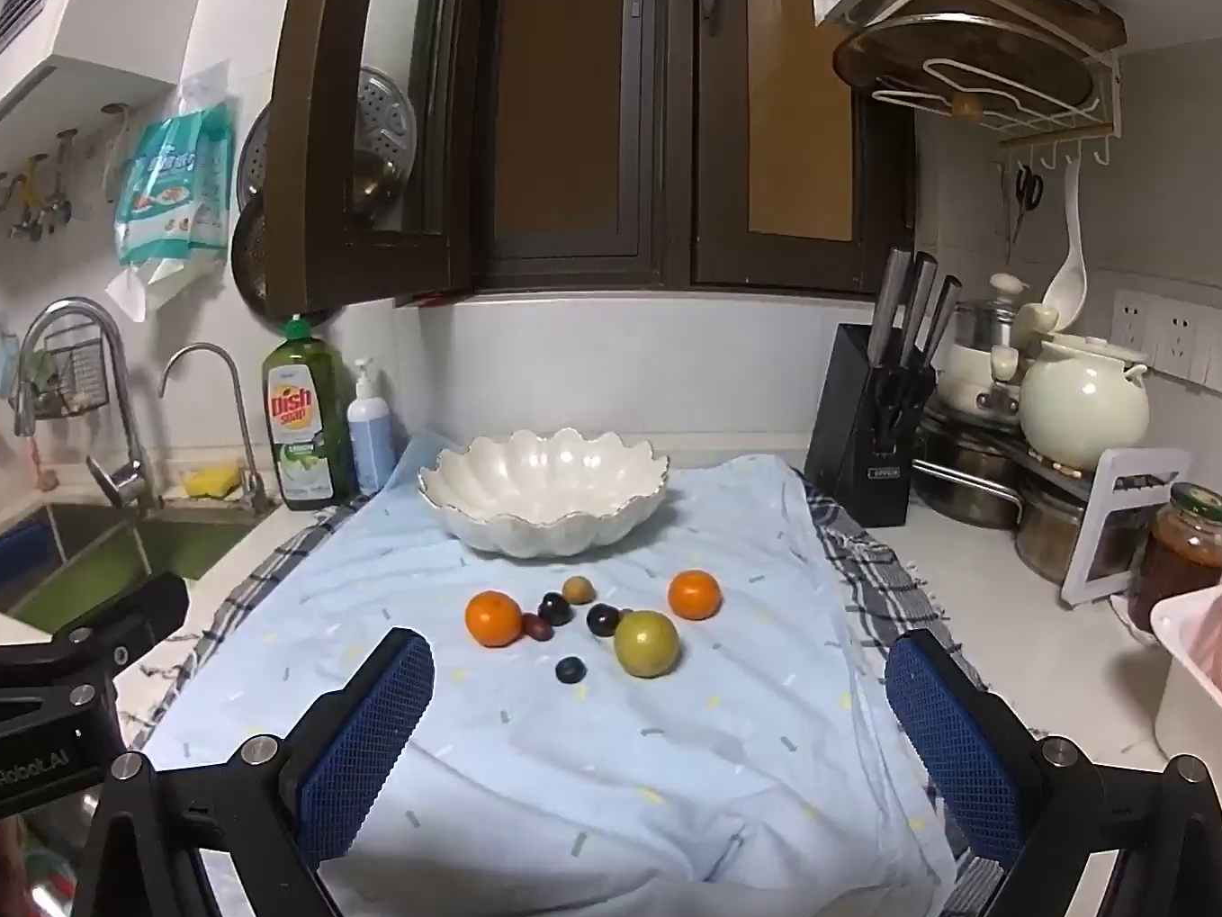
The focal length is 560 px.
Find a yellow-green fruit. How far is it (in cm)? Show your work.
Pixel: (649, 644)
Opposite edges: (646, 611), (646, 678)
Size in pixels = 678 - 611 = 67 px
Physical size ~ 4.9 cm
Depth = focal length * physical size / size in pixels = 560 * 4.9 / 67 = 41.0 cm
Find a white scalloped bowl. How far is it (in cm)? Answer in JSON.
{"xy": [528, 494], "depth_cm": 68.3}
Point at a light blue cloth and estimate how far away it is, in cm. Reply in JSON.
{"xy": [733, 820], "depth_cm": 25.0}
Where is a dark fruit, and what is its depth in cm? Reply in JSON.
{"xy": [604, 616], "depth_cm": 43.0}
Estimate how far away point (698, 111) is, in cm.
67.4
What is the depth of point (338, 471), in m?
0.645
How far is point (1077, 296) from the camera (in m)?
0.480
